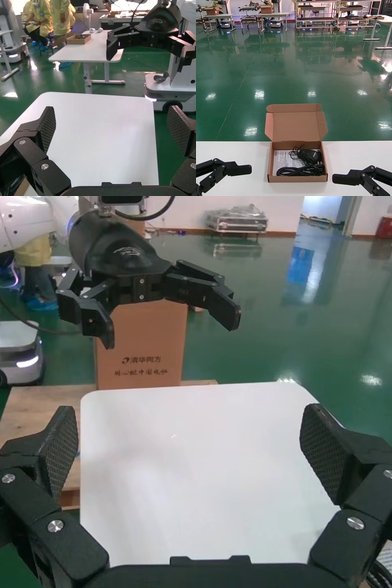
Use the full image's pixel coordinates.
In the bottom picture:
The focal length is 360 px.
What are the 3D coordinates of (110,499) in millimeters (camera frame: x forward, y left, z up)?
(606, 150, -186)

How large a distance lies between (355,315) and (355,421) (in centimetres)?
179.1

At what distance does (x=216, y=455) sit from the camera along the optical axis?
71.8 cm

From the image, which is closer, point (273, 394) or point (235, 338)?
point (273, 394)

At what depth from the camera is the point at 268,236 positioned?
6503 millimetres

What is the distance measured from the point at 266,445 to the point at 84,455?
1.222 ft

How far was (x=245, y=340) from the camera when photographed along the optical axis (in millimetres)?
2962

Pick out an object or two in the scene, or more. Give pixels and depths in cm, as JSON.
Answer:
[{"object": "brown carton", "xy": [142, 347], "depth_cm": 166.7}, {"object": "wooden board", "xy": [38, 416], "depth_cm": 181.5}]

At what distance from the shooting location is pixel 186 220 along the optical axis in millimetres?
5928

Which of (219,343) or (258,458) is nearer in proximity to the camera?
(258,458)

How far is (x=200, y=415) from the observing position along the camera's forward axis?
2.720 feet

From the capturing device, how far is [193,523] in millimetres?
577

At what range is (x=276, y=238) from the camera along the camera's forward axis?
6468 mm

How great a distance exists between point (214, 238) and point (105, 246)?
6.437 meters

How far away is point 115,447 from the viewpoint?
722 millimetres

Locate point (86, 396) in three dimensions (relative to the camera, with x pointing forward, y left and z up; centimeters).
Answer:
(87.6, 27.4, -1.1)

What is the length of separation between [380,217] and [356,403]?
5793mm

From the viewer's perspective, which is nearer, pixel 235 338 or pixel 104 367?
pixel 104 367
